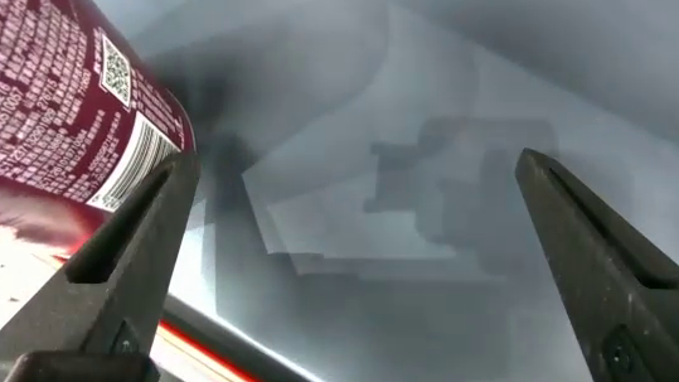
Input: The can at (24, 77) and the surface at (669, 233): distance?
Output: 193mm.
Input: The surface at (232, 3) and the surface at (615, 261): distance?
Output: 153mm.
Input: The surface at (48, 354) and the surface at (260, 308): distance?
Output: 77mm.
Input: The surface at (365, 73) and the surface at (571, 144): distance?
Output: 81mm.
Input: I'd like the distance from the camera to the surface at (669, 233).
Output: 151mm.
